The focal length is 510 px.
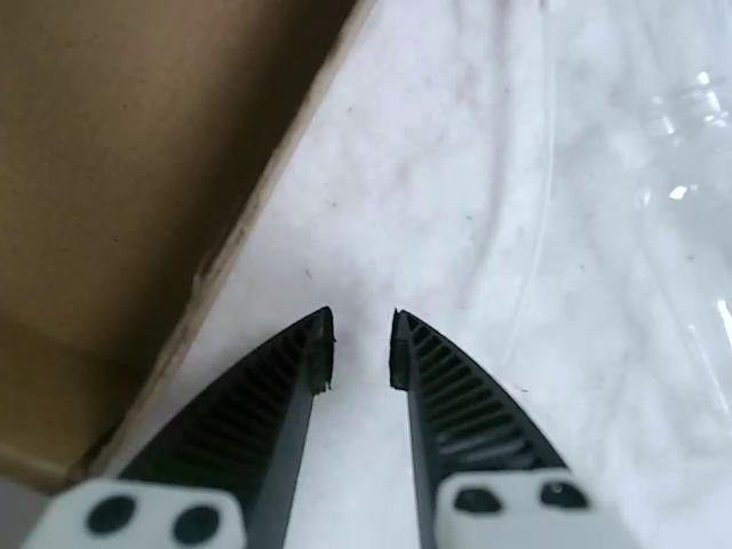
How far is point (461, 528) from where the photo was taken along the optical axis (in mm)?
75

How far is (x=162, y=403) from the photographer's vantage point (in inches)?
5.80

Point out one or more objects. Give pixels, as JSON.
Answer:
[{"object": "bottle", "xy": [641, 196]}]

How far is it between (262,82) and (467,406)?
109mm

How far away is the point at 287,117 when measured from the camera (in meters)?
0.153

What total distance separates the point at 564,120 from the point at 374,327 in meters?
0.093

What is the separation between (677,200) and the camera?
0.591 feet

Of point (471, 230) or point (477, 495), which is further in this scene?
point (471, 230)

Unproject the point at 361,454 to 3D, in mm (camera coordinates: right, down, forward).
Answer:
(-5, 54, 155)

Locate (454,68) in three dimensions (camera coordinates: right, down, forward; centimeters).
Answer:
(2.4, -6.4, 16.1)

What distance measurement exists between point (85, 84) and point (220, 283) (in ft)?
0.207

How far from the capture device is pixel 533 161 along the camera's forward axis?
0.561 feet

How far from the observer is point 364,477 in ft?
0.509

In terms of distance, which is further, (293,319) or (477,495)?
(293,319)

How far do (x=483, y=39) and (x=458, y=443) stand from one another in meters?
0.126

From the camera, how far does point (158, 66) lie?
142 mm

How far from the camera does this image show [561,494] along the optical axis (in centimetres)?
8.2
